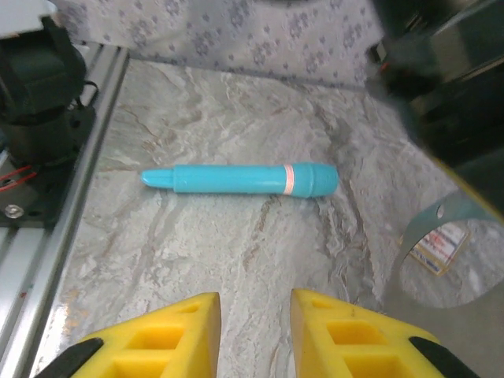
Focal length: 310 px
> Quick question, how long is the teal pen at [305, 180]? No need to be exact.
Looks like 23 centimetres.
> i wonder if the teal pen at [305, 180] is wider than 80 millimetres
nope
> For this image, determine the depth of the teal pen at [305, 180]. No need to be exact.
The teal pen at [305, 180] sits about 37 centimetres away.
